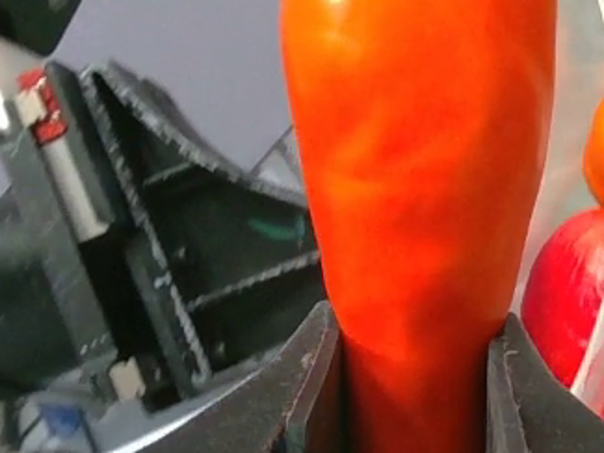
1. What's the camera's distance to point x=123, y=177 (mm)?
approx. 237 millimeters
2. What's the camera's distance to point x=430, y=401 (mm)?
approx. 121 millimeters
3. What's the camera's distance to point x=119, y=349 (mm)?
approx. 225 millimeters
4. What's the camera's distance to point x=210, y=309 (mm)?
approx. 237 millimeters
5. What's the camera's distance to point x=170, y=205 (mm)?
approx. 246 millimeters
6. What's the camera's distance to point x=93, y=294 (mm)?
approx. 225 millimeters
